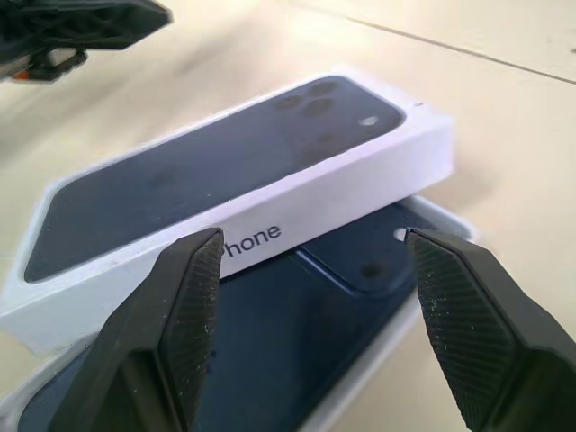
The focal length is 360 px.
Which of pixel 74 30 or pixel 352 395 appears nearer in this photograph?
pixel 352 395

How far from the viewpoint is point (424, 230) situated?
3.69 inches

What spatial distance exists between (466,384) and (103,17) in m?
0.209

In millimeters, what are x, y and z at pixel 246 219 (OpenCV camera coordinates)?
(-13, 1, 122)

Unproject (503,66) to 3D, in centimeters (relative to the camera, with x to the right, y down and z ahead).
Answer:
(13.5, -9.2, 21.5)

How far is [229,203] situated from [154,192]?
0.129ft

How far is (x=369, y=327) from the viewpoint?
0.389 ft

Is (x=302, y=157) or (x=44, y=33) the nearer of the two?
(x=302, y=157)

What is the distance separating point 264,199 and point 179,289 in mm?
58

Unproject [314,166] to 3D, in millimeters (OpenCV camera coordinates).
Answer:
(11, -18, 127)

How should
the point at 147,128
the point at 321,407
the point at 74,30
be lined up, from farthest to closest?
the point at 147,128, the point at 74,30, the point at 321,407

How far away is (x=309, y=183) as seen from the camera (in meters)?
0.123

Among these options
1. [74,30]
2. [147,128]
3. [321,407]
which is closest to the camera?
[321,407]

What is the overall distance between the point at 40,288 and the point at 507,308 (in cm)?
13.3

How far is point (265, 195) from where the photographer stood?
12.1cm

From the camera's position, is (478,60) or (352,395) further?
(478,60)

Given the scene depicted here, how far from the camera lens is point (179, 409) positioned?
0.207ft

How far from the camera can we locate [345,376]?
0.111 meters

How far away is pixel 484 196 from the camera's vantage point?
0.526 ft

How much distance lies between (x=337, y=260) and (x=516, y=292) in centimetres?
7.2

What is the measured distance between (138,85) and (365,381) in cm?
27.0

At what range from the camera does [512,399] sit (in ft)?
0.199

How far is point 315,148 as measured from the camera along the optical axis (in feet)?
0.444
